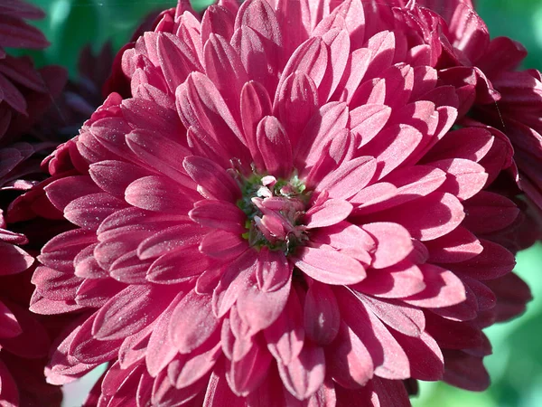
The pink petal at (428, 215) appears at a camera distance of 13.8 cm.
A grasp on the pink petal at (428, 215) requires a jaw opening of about 0.7 cm.
